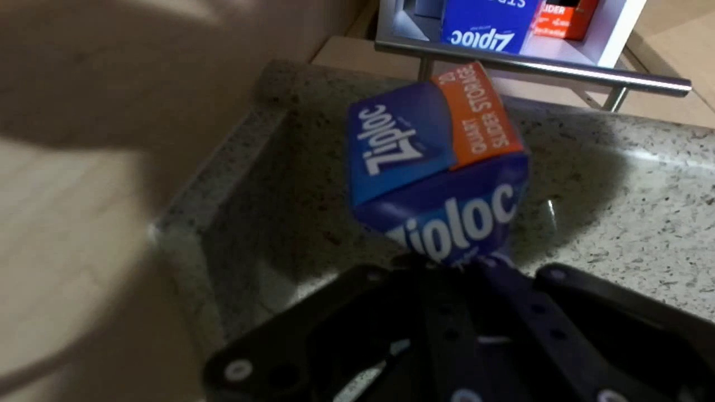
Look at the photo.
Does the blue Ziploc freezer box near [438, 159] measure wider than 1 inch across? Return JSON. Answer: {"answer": true}
